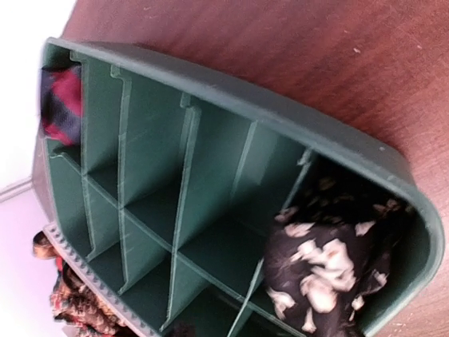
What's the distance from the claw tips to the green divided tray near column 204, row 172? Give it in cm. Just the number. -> 10.0
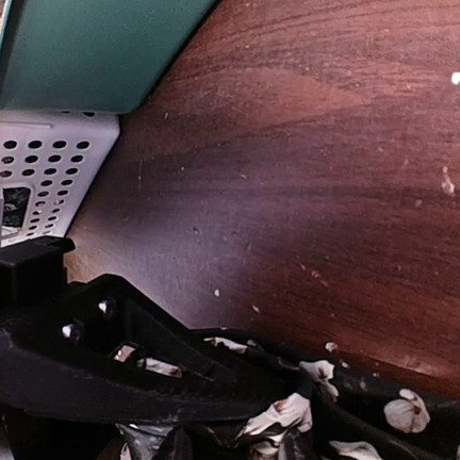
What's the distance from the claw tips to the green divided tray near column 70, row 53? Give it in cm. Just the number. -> 15.9
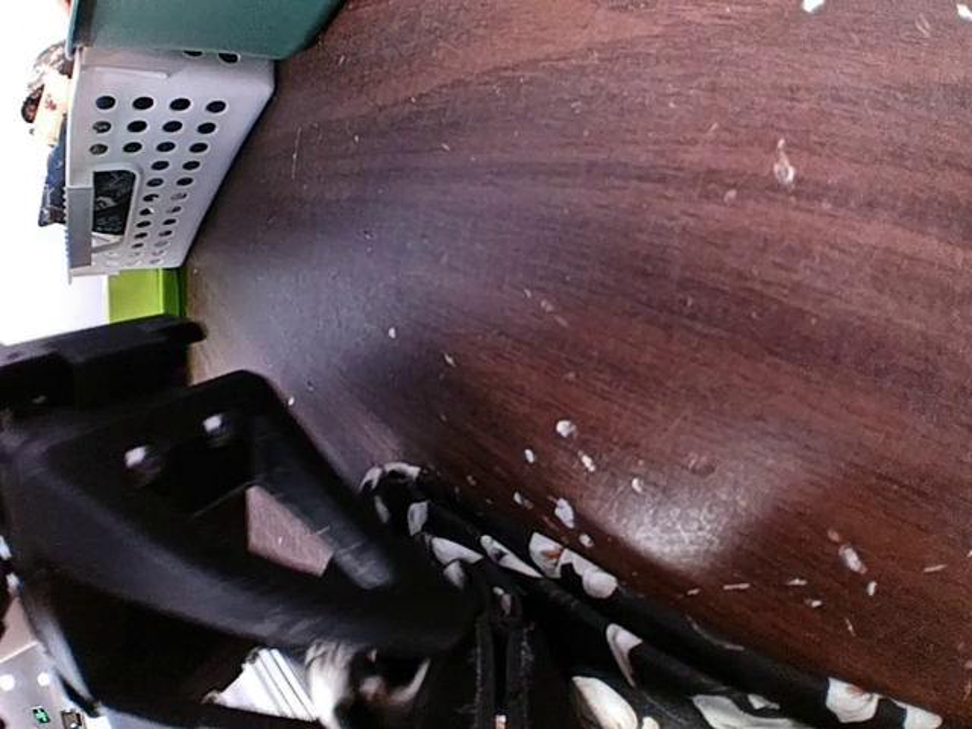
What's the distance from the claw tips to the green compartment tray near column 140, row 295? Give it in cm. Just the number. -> 34.3
